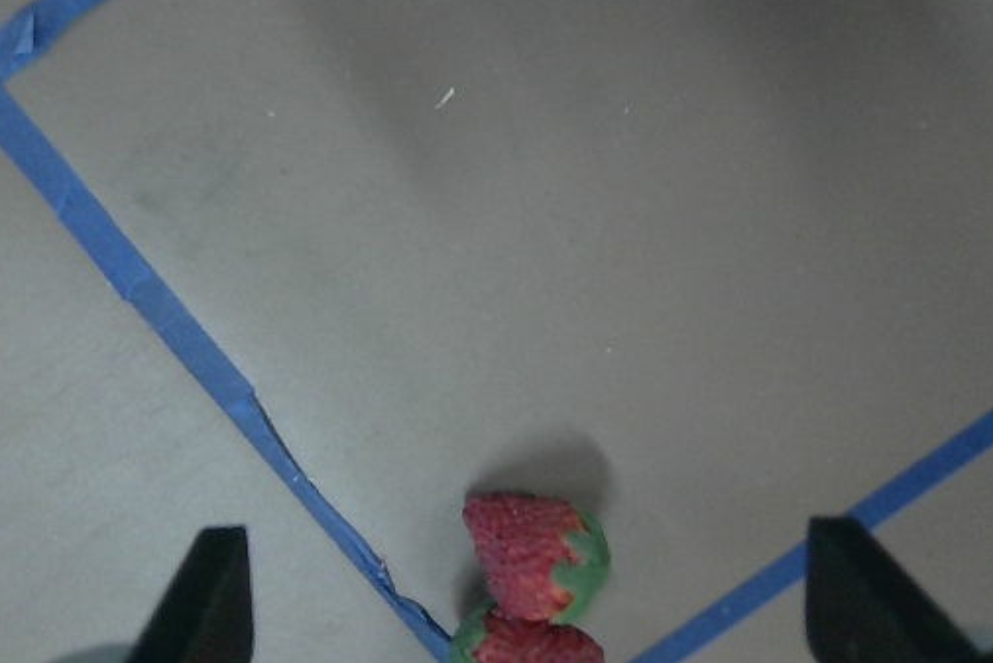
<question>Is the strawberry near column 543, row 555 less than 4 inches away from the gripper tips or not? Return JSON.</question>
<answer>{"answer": true}</answer>
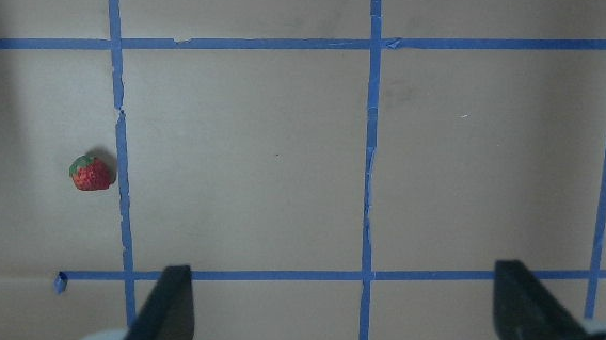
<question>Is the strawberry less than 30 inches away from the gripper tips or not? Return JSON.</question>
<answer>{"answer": true}</answer>
